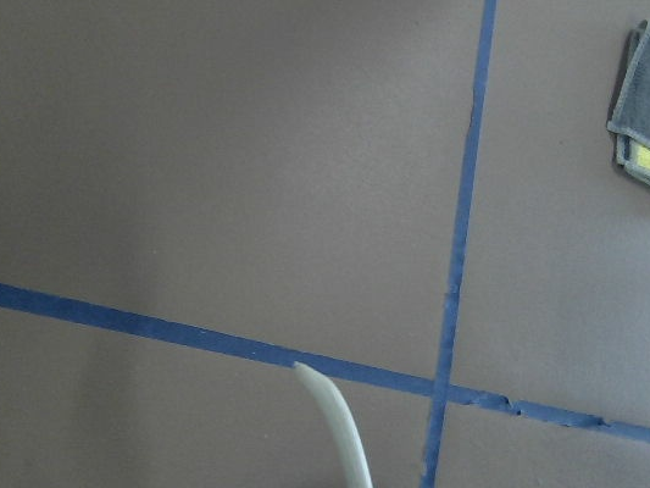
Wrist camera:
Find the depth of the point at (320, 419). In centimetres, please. 29.2 cm
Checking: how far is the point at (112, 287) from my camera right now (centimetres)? 26.6 cm
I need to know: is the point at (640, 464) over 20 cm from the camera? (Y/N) Y
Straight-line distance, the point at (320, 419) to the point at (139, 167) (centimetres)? 15.6 cm
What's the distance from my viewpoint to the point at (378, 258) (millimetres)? 324 mm
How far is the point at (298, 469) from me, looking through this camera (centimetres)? 28.4 cm
